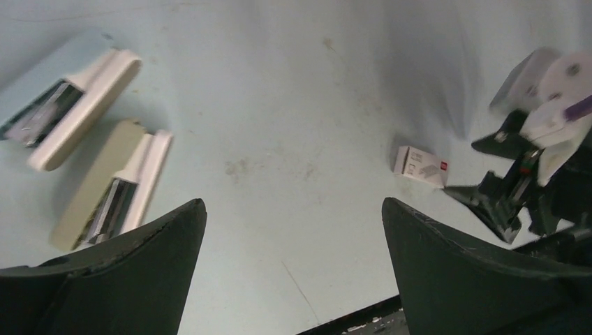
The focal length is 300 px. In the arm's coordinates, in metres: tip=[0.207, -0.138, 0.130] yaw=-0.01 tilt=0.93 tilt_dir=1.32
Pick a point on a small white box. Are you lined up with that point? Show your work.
Small white box: pixel (418, 165)
Where the gripper would land if it went straight down: (252, 189)
Gap right in the image ≈ 0.166 m
Gap up in the image ≈ 0.021 m
Image right, in the arm's axes = (cos(yaw), sin(yaw)) = (cos(-0.01), sin(-0.01)) = (1.000, -0.010)
Image up, in the arm's axes = (-sin(yaw), cos(yaw)) = (0.010, 1.000)
Move = gap right × image right + gap up × image up = 0.166 × (1.000, -0.010) + 0.021 × (0.010, 1.000) = (0.166, 0.019) m
Target = tip + move = (0.207, -0.138) + (0.166, 0.019) = (0.373, -0.119) m
Length of the move = √(0.166² + 0.019²) = 0.167 m
Lined up (within 0.02 m)? 0.167 ≥ 0.02, so no
